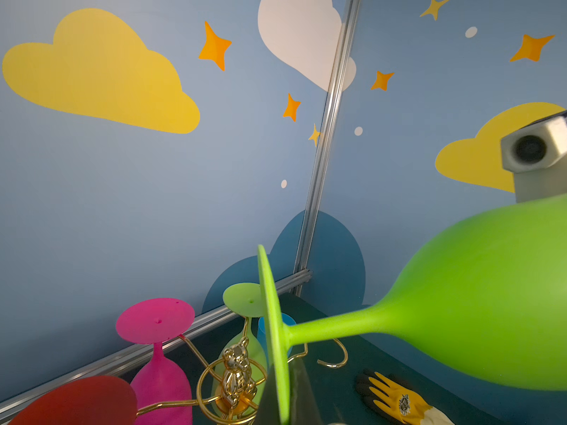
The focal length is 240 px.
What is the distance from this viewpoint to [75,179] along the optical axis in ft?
1.189

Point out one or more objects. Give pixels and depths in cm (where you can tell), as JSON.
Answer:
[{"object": "stem", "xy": [335, 328]}, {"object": "rack", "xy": [237, 367], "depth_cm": 19.4}]

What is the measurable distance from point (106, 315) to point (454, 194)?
32.53 inches

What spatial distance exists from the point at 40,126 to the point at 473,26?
844 millimetres

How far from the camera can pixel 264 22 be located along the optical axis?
53.9 centimetres

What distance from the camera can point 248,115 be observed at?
57.3cm

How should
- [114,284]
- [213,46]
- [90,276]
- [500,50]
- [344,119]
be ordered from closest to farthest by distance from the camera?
[90,276]
[114,284]
[213,46]
[500,50]
[344,119]

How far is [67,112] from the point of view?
341 mm

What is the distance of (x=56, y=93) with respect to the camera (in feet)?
1.081

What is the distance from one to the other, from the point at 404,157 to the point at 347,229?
0.860 feet

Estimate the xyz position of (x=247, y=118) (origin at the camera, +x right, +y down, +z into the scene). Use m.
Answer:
(-0.083, -0.196, 0.571)

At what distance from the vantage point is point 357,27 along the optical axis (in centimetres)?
74.7

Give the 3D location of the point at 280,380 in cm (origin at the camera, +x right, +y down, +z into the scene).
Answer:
(-0.1, 4.9, 7.0)

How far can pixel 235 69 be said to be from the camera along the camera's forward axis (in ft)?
1.694

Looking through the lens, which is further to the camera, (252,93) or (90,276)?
(252,93)

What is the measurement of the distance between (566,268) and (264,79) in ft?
1.962

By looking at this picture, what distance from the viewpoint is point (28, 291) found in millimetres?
349

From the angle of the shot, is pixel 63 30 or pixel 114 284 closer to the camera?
pixel 63 30
